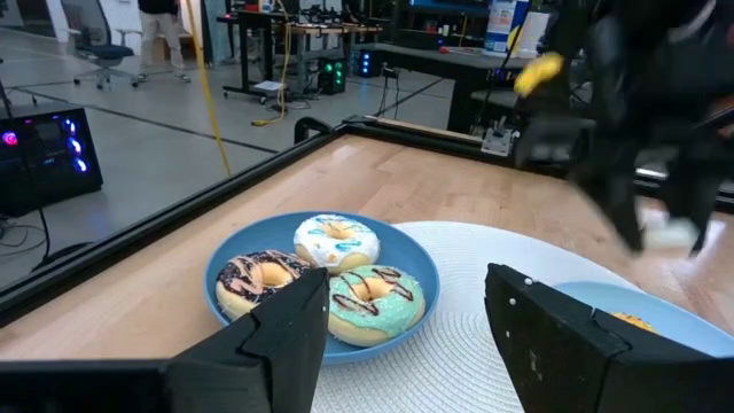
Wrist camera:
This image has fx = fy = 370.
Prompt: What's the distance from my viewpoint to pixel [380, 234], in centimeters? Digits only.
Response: 40.1

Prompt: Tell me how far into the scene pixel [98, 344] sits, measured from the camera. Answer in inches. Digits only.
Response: 10.9

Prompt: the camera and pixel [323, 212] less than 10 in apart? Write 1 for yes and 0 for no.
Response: 0

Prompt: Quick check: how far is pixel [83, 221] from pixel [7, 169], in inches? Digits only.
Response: 21.5

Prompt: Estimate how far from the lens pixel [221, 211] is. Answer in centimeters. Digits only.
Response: 47.1

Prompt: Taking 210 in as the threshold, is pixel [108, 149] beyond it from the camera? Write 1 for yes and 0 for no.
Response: 0

